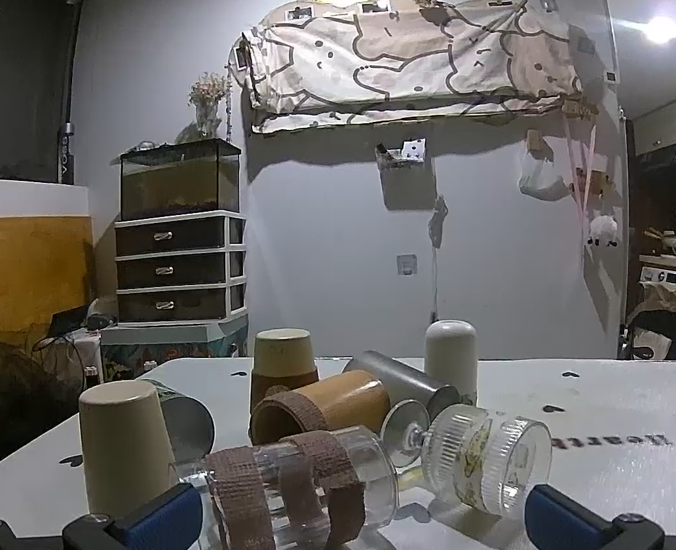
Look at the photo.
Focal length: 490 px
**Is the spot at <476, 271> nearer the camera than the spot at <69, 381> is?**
No

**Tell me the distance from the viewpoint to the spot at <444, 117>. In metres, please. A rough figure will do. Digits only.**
1.4

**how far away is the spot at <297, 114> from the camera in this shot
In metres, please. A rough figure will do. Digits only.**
1.4

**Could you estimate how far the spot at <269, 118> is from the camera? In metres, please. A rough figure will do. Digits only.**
1.4

